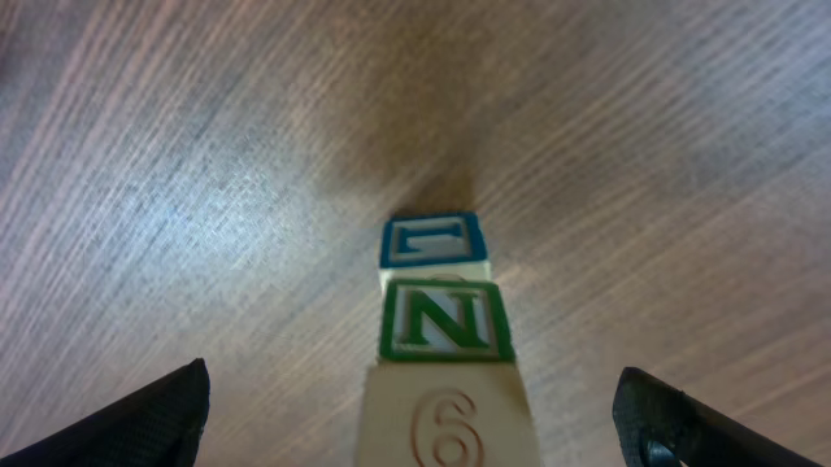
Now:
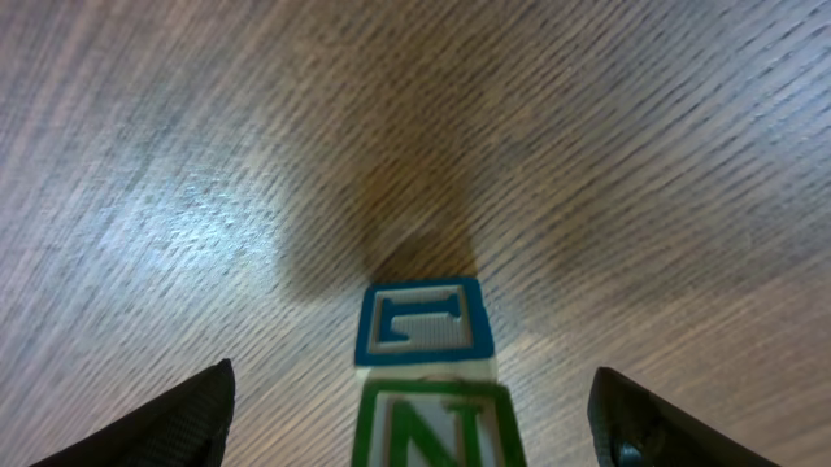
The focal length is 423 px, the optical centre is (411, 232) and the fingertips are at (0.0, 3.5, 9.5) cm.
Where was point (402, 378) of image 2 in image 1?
[416, 277]
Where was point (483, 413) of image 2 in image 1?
[478, 298]
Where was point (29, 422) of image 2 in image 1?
[100, 341]
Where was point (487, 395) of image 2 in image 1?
[481, 287]
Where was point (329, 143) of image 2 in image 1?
[359, 99]
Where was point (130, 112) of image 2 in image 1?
[201, 73]
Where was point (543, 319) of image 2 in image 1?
[529, 250]
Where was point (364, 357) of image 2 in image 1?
[386, 263]
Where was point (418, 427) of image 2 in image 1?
[430, 307]
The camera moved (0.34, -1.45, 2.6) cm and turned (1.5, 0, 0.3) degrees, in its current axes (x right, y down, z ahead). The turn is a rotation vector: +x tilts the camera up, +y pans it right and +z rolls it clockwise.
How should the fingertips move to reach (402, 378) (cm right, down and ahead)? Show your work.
In image 1: (416, 277)
Lens distortion: small
Without the rotation = (416, 277) rotated by (-1.5, 0, -0.3) degrees = (416, 288)
Parallax in y = 288 − 378 = -90 px
Pixels from centre = 288 − 232 = 56 px
Depth = (focal length × move down − pixels from centre × move ahead) ÷ parallax = (423 × (-1.45) − 56 × 2.6) ÷ (-90) = (-613.35 − 145.6) ÷ (-90) = -758.95 ÷ (-90) = 8.4 cm
Right of the camera = (x − centre x) × depth ÷ focal length = (402 − 411) × 8.4 ÷ 423 = -0.2 cm
Down from the camera = (y − centre y) × depth ÷ focal length = (378 − 232) × 8.4 ÷ 423 = 2.9 cm
From the fingertips = (right, down, depth) − fingertips = (-0.2, 2.9, 8.4) − (0.0, 3.5, 9.5) = (-0.2, -0.6, -1.1) cm
Would the fingertips close on that exact spot? yes
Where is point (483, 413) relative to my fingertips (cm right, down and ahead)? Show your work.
In image 1: (478, 298)
Lens distortion: small
Without the rotation = (478, 298) rotated by (-1.5, 0, -0.3) degrees = (479, 309)
Parallax in y = 309 − 413 = -104 px
Pixels from centre = 309 − 232 = 77 px
Depth = (focal length × move down − pixels from centre × move ahead) ÷ parallax = (423 × (-1.45) − 77 × 2.6) ÷ (-104) = (-613.35 − 200.2) ÷ (-104) = -813.55 ÷ (-104) = 7.8 cm
Right of the camera = (x − centre x) × depth ÷ focal length = (483 − 411) × 7.8 ÷ 423 = 1.3 cm
Down from the camera = (y − centre y) × depth ÷ focal length = (413 − 232) × 7.8 ÷ 423 = 3.3 cm
From the fingertips = (right, down, depth) − fingertips = (1.3, 3.3, 7.8) − (0.0, 3.5, 9.5) = (1.3, -0.2, -1.7) cm
Would the fingertips close on that exact spot? yes
